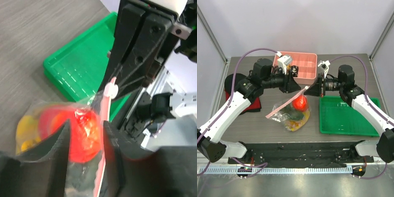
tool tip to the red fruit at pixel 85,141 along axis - 0.3 in
